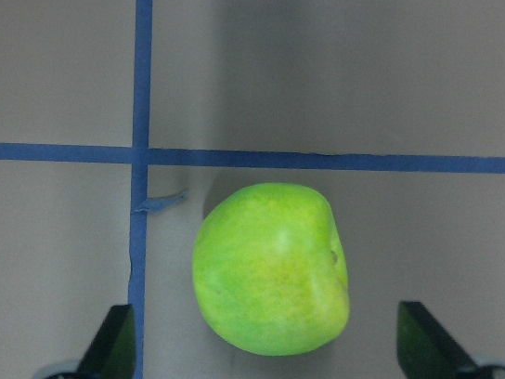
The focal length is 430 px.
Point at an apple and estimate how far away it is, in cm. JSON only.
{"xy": [269, 267], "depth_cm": 18.3}
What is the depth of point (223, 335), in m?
0.20
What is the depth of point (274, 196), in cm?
19.9
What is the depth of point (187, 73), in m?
0.26
